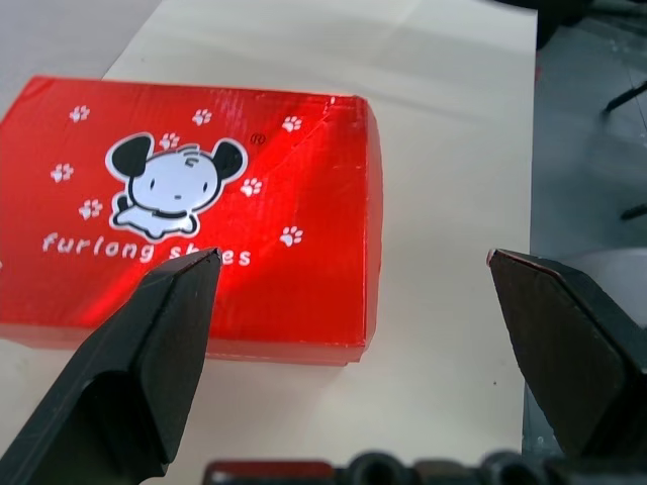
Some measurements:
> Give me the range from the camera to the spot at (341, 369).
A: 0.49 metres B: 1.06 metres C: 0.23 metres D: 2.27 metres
C: 0.23 metres
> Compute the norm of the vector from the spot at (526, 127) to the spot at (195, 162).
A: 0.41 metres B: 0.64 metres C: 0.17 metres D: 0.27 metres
D: 0.27 metres
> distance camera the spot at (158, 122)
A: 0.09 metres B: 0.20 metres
B: 0.20 metres
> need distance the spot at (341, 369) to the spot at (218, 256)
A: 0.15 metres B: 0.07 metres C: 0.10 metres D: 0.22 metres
A: 0.15 metres
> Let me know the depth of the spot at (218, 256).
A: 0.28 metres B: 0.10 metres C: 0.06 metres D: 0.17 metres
B: 0.10 metres
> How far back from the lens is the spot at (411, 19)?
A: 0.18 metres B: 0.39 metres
B: 0.39 metres
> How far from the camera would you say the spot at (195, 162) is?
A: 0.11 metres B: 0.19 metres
B: 0.19 metres
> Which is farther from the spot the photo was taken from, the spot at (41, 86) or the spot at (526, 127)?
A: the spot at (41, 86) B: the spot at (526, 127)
B: the spot at (526, 127)
